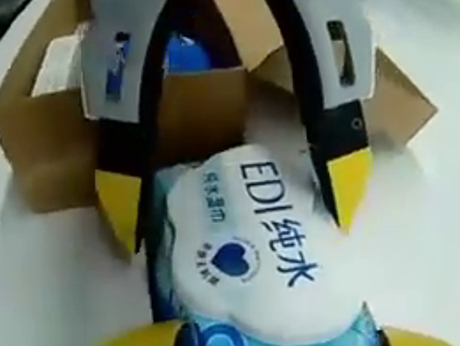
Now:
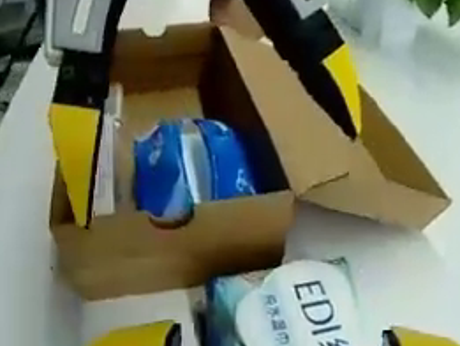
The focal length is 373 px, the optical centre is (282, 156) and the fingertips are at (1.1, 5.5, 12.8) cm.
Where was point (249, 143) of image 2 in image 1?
[212, 46]
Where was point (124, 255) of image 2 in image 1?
[69, 143]
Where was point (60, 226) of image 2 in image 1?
[3, 106]
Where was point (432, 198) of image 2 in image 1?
[415, 101]
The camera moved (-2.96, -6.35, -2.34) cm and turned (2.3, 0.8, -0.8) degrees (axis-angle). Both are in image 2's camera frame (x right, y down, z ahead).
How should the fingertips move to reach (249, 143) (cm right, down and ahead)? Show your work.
Same point in image 1: (212, 46)
Lens distortion: small
Without the rotation = (212, 46) rotated by (-2.3, -0.8, 0.8) degrees = (209, 61)
Shift in y = 61 - 143 = -82 px
Pixels from centre = 61 - 156 = -95 px
Depth = (focal length · move down - pixels from centre · move ahead) / shift = (373 · (-6.35) - (-95) · (-2.34)) / (-82) = (-2368.55 - 222.3) / (-82) = -2590.85 / (-82) = 31.6 cm
Right of the camera = (x - centre x) · depth / focal length = (249 - 282) · 31.6 / 373 = -2.8 cm
Down from the camera = (y - centre y) · depth / focal length = (143 - 156) · 31.6 / 373 = -1.1 cm
From the fingertips = (right, down, depth) - fingertips = (-2.8, -1.1, 31.6) - (1.1, 5.5, 12.8) = (-3.9, -6.6, 18.8) cm
Is that point where the fingertips would close? no
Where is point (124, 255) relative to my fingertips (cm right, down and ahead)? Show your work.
Same point in image 1: (69, 143)
Lens distortion: too large to triangulate
Estimated depth ≈ 21.4 cm
Right of the camera ≈ -9.9 cm
Down from the camera ≈ 6.2 cm
From the fingertips = (right, down, depth) - fingertips = (-9.9, 6.2, 21.4) - (1.1, 5.5, 12.8) = (-11.0, 0.7, 8.6) cm
Is that point where the fingertips would close? no
